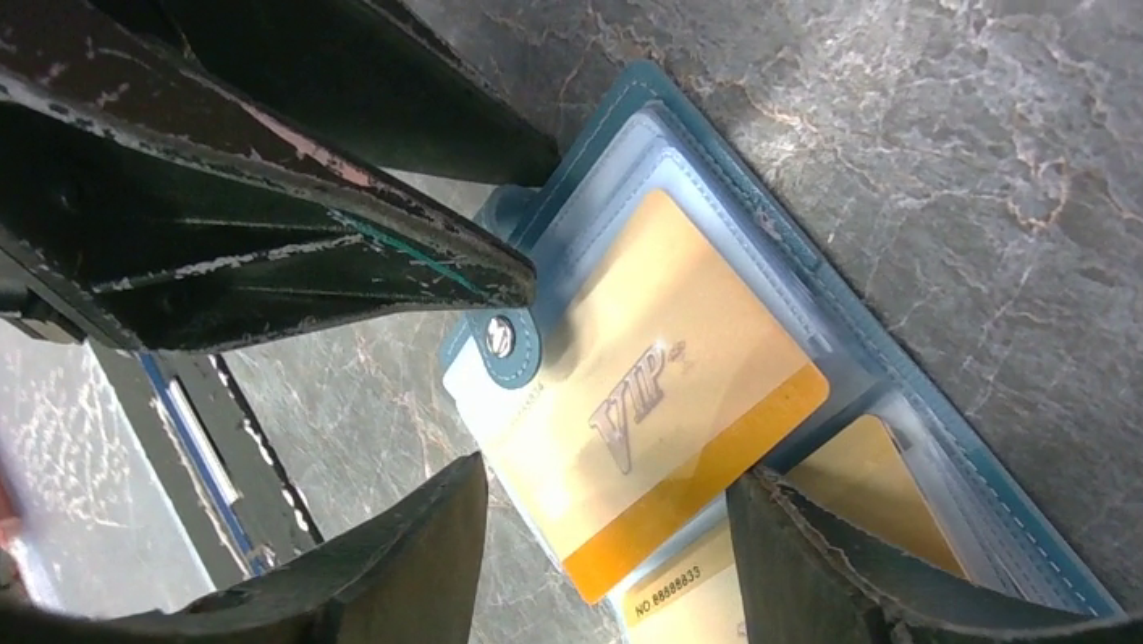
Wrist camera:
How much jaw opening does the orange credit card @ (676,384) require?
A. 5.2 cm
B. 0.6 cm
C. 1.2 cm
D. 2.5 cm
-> A.
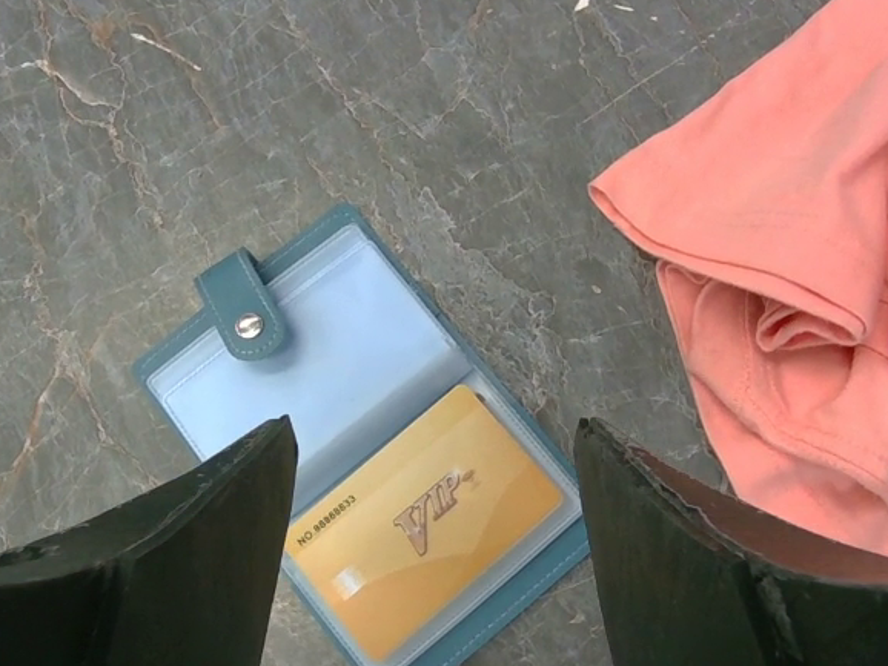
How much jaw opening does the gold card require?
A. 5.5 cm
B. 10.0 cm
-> A.
